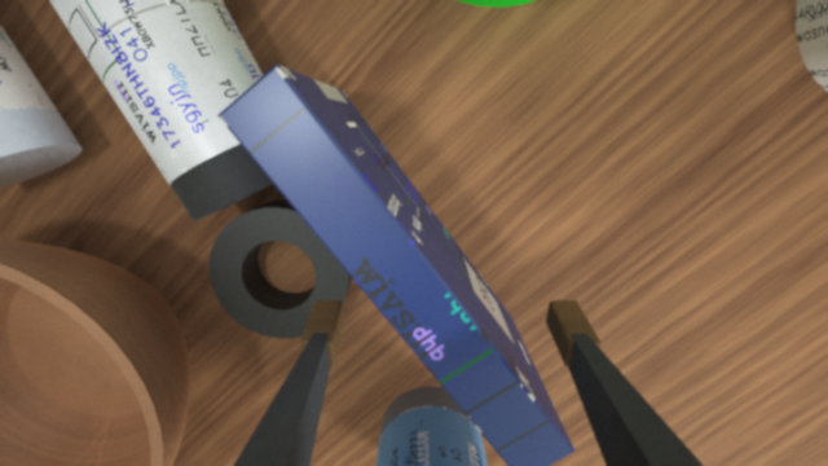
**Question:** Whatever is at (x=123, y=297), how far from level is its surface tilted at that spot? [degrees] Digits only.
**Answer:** 73

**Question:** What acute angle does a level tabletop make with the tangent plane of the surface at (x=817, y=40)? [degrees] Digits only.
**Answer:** 83

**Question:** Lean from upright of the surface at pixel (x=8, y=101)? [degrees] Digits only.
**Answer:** 20

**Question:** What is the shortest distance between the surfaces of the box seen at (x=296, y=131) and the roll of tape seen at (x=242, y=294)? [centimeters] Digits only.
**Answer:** 2.0

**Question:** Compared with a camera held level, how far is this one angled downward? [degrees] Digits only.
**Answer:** 75

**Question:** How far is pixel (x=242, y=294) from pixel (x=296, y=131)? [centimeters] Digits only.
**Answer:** 10.9

